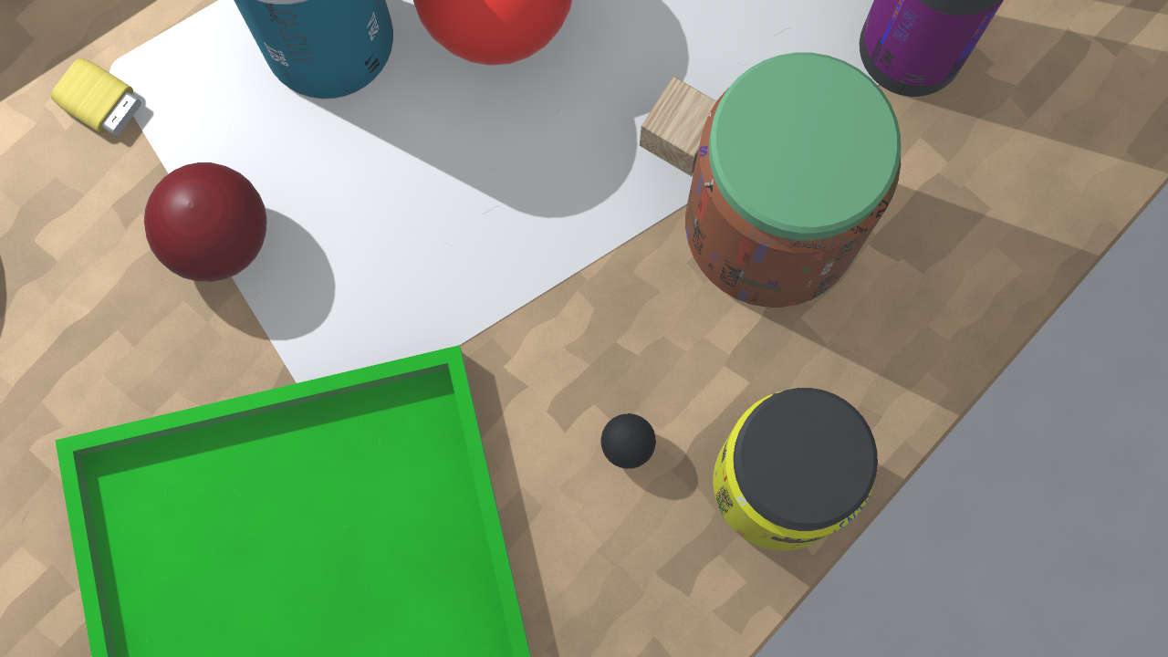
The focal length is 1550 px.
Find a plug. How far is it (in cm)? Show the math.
Pixel: (96, 97)
Endpoints: (63, 76), (129, 119)
Span in pixels = √((129 − 63)² + (119 − 76)²) = 79 px
True span ≈ 4.0 cm
Distance from the camera = focal length × true span / span in pixels = 1550 × 4.0 / 79 = 78.5 cm
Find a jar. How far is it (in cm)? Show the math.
Pixel: (791, 178)
Endpoints: (704, 124), (871, 232)
Span in pixels = √((871 − 704)² + (232 − 124)²) = 199 px
True span ≈ 8.4 cm
Distance from the camera = focal length × true span / span in pixels = 1550 × 8.4 / 199 = 65.4 cm
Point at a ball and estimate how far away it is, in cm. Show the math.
Pixel: (205, 222)
Endpoints: (144, 222), (265, 222)
Span in pixels = 265 − 144 = 121 px
True span ≈ 5.5 cm
Distance from the camera = focal length × true span / span in pixels = 1550 × 5.5 / 121 = 70.5 cm
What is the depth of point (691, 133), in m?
0.745
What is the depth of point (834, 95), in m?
0.646
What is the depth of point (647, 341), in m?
0.755
